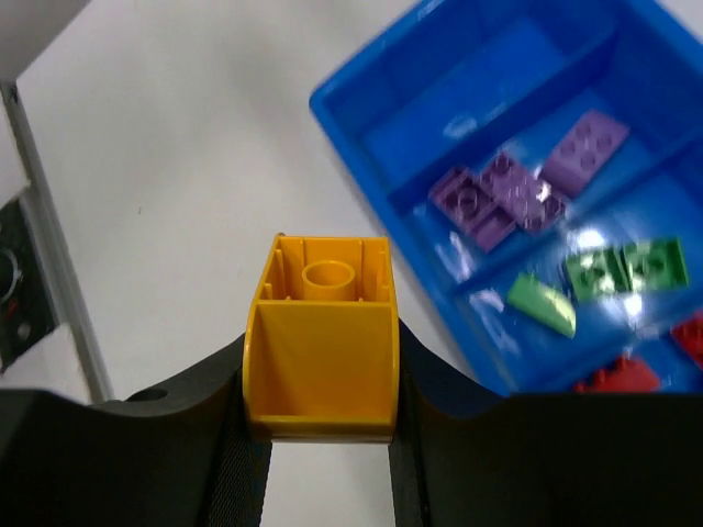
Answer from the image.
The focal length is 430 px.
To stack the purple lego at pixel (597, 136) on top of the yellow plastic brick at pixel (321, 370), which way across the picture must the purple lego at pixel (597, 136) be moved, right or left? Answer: left
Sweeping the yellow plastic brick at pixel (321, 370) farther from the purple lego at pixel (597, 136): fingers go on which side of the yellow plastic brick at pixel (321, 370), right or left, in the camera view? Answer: right
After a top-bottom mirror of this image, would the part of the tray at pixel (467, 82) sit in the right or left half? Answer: right
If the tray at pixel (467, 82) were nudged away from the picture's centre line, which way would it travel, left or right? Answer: right
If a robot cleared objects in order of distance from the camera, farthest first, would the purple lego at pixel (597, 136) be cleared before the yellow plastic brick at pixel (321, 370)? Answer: yes
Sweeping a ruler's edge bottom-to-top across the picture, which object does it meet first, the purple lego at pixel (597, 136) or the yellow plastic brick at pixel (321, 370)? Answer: the yellow plastic brick
